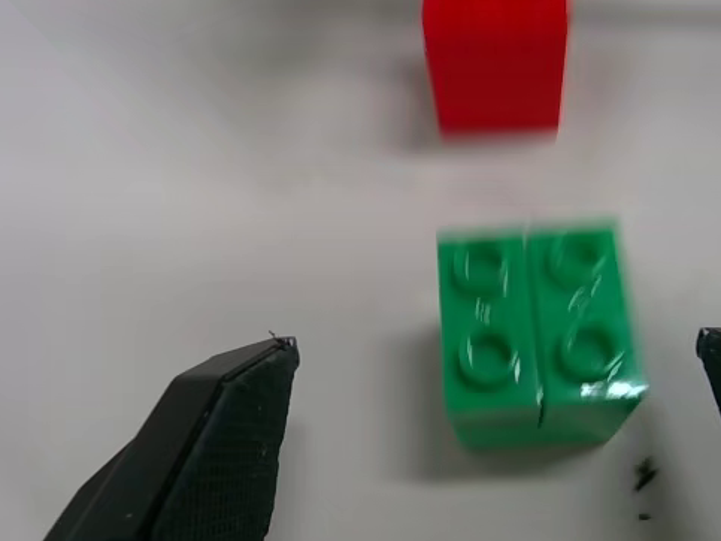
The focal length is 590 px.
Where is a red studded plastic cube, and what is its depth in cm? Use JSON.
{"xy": [496, 15], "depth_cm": 11.3}
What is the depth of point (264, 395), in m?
0.085
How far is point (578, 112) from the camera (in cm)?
14.0
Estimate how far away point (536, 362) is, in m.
0.094
